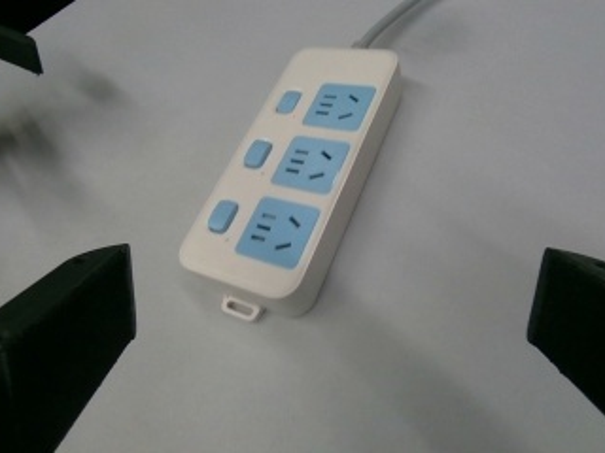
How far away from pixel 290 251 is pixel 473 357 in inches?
3.59

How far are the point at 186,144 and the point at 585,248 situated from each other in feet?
0.81

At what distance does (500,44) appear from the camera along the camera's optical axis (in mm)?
262

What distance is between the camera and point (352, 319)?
0.20 m

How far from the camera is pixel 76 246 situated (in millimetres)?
271

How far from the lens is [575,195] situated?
7.87 inches

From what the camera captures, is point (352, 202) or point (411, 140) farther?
point (411, 140)

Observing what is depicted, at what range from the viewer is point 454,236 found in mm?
205

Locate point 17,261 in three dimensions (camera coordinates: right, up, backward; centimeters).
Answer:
(-20.0, -2.5, -27.9)

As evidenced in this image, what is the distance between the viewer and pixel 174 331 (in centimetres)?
21.9

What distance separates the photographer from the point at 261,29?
0.34 metres

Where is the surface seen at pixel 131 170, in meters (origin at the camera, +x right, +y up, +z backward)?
(-0.125, 0.041, -0.295)

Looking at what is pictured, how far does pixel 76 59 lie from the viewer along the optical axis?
405mm

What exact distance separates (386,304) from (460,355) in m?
0.04

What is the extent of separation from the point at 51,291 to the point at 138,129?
0.28m

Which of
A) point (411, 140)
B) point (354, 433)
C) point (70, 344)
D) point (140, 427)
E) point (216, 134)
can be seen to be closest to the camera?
point (70, 344)

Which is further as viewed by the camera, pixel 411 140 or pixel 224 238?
pixel 411 140

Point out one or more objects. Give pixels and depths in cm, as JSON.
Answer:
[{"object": "strip", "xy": [290, 180], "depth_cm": 21.3}]
